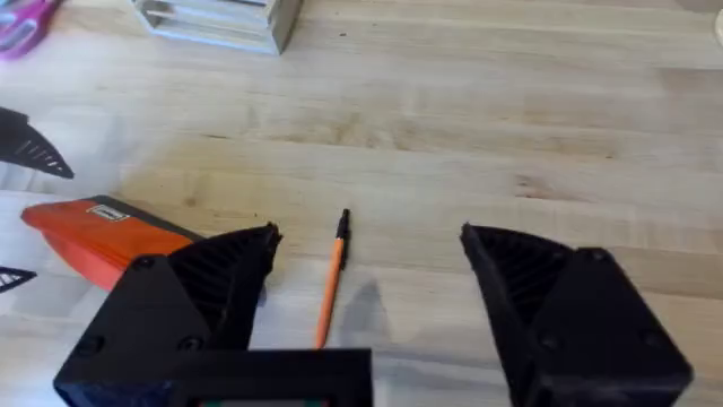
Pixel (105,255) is 0.09 meters above the tabletop.
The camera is 0.44 meters above the tabletop.
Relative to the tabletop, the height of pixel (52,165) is 0.08 meters.
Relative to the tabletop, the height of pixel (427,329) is 0.00 meters.
